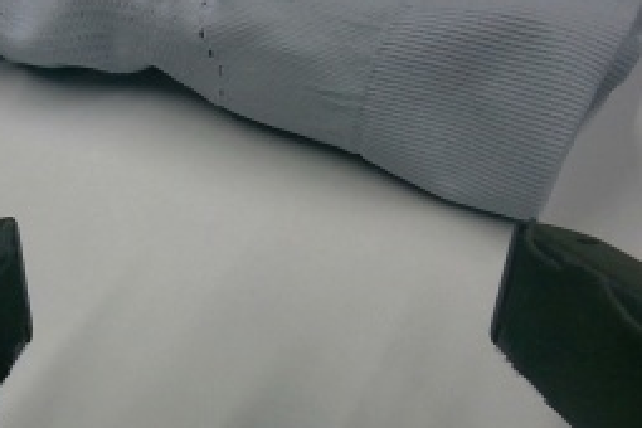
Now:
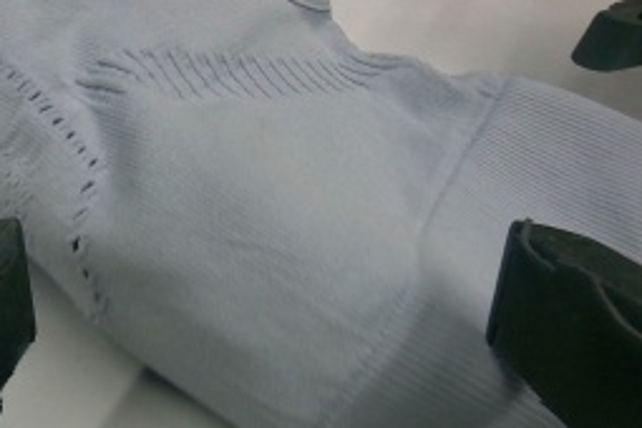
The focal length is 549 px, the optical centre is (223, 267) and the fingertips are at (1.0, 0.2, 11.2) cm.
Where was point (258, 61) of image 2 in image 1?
out of view
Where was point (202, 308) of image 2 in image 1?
[277, 39]
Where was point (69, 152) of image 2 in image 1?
out of view
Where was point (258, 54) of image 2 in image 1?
out of view
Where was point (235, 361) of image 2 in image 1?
[304, 66]
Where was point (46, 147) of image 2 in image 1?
out of view
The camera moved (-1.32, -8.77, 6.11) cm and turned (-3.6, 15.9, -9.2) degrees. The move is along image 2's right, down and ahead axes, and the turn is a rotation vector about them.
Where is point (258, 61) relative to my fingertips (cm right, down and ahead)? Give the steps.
Same point in image 1: out of view, so can't triangulate
Estimated depth ≈ 15.8 cm
Right of the camera = (x − centre x) × depth ÷ focal length = (258 − 223) × 15.8 ÷ 549 = 1.0 cm
Down from the camera = (y − centre y) × depth ÷ focal length = (61 − 267) × 15.8 ÷ 549 = -5.9 cm
Offset = (right, down, depth) − fingertips = (1.0, -5.9, 15.8) − (1.0, 0.2, 11.2) = (0.0, -6.1, 4.6) cm
If I closed now, would that point be between the fingertips? no
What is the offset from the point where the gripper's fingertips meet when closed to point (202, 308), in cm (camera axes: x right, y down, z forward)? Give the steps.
Same point in image 1: (277, 39)
Lens distortion: small
With the camera's turn undone = (277, 39) rotated by (3.6, -15.9, 9.2) degrees = (164, -4)
Shift in y = -4 − 308 = -312 px
Pixels from centre = -4 − 267 = -271 px
Depth = (focal length × move down − pixels from centre × move ahead) ÷ shift = (549 × (-8.77) − (-271) × 6.11) ÷ (-312) = (-4814.73 − (-1655.81)) ÷ (-312) = -3158.92 ÷ (-312) = 10.1 cm
Right of the camera = (x − centre x) × depth ÷ focal length = (202 − 223) × 10.1 ÷ 549 = -0.4 cm
Down from the camera = (y − centre y) × depth ÷ focal length = (308 − 267) × 10.1 ÷ 549 = 0.8 cm
Offset = (right, down, depth) − fingertips = (-0.4, 0.8, 10.1) − (1.0, 0.2, 11.2) = (-1.4, 0.6, -1.1) cm
If I closed now, would that point be between the fingertips? yes
